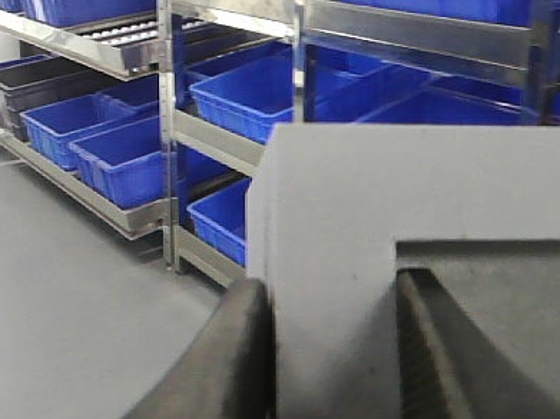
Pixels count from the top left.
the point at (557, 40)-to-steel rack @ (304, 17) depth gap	0.5m
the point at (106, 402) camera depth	1.8m
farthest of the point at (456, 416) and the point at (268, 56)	the point at (268, 56)
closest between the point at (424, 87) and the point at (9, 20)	the point at (424, 87)
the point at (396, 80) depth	1.9m
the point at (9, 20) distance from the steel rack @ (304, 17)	1.7m
